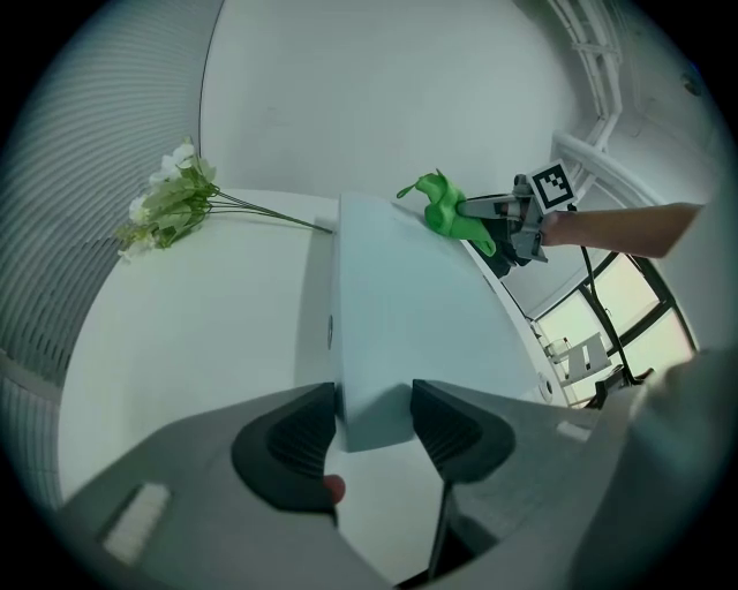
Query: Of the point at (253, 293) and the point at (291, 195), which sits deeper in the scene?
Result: Farther: the point at (291, 195)
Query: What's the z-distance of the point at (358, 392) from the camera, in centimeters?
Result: Close to 9.2 centimetres.
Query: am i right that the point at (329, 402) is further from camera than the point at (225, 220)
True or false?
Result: false
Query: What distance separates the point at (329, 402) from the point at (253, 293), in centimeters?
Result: Close to 14.9 centimetres.
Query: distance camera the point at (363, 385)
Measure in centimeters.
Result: The depth is 9.5 centimetres.
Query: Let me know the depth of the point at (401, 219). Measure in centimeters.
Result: Depth: 21.9 centimetres.
